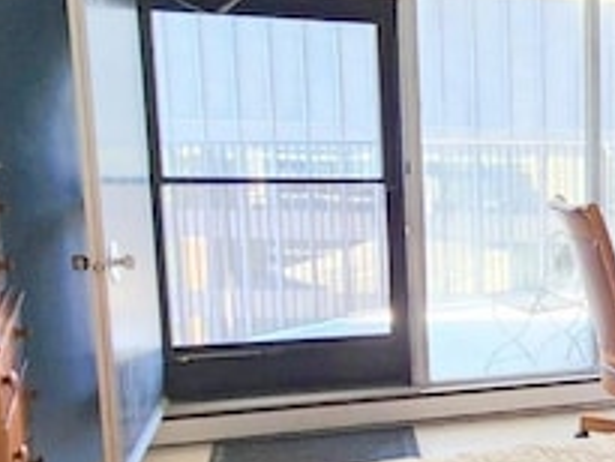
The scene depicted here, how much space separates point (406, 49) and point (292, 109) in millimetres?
560

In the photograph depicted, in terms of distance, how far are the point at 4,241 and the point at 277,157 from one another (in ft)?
3.84

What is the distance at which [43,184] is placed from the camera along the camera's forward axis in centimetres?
349

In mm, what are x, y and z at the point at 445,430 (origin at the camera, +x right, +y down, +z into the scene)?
(609, 896, 3953)

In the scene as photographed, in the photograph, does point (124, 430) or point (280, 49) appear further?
point (280, 49)

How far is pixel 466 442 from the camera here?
12.3ft

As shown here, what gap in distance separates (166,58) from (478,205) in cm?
144

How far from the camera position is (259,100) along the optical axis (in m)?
4.08

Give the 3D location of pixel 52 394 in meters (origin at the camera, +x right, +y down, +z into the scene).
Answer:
(-0.85, 0.59, 3.49)

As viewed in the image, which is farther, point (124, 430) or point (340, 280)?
point (340, 280)

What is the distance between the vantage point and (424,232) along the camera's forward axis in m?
4.08

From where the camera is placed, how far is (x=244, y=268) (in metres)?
4.14

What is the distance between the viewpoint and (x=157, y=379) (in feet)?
12.7

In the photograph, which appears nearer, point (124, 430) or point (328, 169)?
point (124, 430)

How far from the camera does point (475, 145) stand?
4.07m

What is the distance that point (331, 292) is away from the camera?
13.7ft

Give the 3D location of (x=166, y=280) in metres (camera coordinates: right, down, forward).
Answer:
(-0.55, 0.22, 4.07)

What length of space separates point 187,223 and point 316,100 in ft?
2.50

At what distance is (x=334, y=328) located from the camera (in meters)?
4.21

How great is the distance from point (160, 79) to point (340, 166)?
0.80 meters

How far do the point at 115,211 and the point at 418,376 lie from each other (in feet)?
5.19
